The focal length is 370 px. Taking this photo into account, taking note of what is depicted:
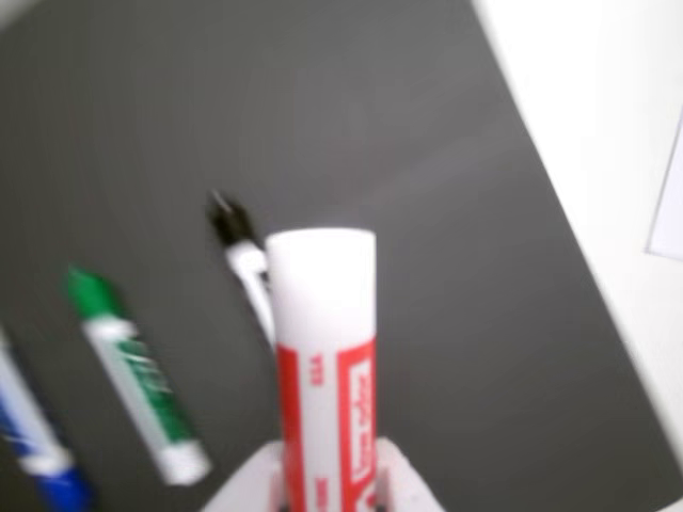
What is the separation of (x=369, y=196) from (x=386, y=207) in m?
0.011

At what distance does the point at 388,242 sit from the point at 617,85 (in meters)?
0.134

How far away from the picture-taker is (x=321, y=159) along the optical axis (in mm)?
195

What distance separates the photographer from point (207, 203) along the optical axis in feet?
0.659

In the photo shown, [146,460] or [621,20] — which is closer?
[621,20]

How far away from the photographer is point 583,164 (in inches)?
7.31

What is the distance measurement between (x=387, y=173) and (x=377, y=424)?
0.459 ft

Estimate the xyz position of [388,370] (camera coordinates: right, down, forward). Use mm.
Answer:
(28, 61, 207)

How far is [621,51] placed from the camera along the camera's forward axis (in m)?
0.176

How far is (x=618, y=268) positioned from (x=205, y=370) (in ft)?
0.758

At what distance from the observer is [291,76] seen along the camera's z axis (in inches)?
7.49

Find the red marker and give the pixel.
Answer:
(323, 363)

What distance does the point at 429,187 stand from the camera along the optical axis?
19.3 cm

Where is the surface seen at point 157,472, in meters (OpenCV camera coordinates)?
(-0.110, 0.128, 0.225)

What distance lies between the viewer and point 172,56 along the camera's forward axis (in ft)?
0.630

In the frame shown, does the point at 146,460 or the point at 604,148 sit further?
the point at 146,460

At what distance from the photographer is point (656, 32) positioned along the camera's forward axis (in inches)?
6.84
